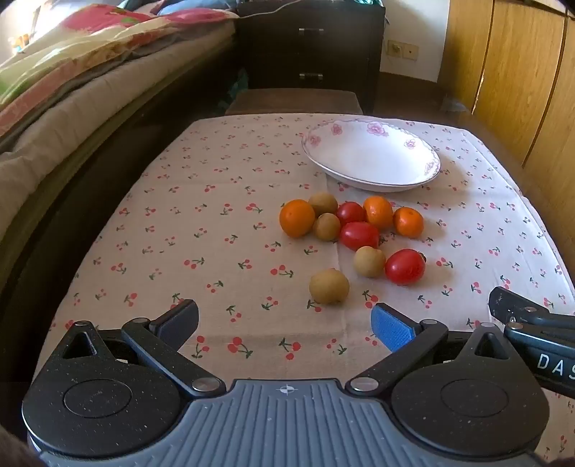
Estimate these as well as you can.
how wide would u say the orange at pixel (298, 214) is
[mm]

34 millimetres

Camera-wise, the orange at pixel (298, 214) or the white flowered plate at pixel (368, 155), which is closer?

the orange

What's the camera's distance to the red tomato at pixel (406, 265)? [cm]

20.5 centimetres

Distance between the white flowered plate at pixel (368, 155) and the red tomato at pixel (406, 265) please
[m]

0.211 metres

